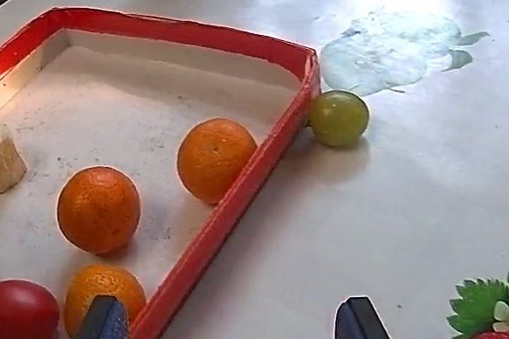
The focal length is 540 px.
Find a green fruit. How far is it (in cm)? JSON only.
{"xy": [339, 119], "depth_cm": 23.7}
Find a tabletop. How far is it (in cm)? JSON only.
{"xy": [476, 181], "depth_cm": 21.8}
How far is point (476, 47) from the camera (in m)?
0.276
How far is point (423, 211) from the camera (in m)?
0.214
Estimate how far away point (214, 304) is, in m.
0.206
